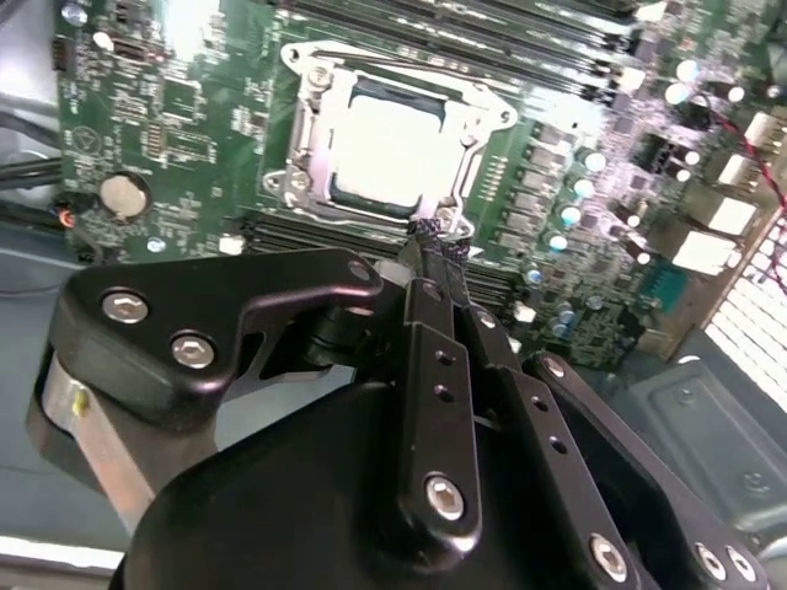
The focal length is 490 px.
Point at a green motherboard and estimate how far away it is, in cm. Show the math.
Location: (230, 128)
Endpoints: (64, 184), (755, 184)
Apparent size = 755 - 64 = 691 px
True size ≈ 31.7 cm
Distance = focal length * true size / apparent size = 490 * 31.7 / 691 = 22.5 cm
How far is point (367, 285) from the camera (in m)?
0.109
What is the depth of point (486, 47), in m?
0.200
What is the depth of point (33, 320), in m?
0.203
